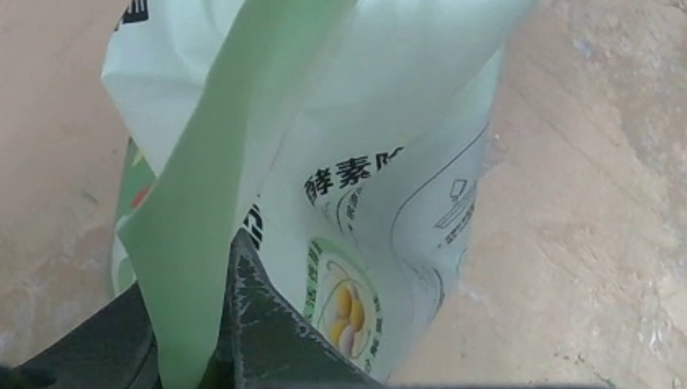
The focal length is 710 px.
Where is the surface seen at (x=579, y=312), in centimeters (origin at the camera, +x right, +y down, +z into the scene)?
(12.9, 6.4, 41.6)

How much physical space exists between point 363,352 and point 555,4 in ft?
1.173

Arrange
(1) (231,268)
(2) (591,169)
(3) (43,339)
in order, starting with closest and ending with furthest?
(1) (231,268) < (3) (43,339) < (2) (591,169)

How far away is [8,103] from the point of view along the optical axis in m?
0.410

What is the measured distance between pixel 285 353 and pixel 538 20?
446mm

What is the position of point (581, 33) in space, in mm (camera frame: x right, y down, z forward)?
(158, -109, 487)

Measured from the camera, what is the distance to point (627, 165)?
1.490 ft

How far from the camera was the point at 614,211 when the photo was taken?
44.2 cm

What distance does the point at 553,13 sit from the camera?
490 mm

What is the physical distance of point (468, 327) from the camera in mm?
404

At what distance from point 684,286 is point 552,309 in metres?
0.080

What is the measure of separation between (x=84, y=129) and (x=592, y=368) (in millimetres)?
318

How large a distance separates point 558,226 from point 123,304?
36.9 cm

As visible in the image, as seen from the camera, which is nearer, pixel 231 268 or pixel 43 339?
pixel 231 268

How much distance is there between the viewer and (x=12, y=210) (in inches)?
15.26

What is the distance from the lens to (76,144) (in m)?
0.407

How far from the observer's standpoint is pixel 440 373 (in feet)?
1.289

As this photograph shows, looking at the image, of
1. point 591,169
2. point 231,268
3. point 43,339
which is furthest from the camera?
point 591,169

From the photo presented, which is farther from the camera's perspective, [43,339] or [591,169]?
[591,169]

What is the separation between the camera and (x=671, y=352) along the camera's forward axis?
0.416 m

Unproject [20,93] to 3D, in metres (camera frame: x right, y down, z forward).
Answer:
(-0.202, -0.062, 0.414)

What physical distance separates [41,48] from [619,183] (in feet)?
1.213
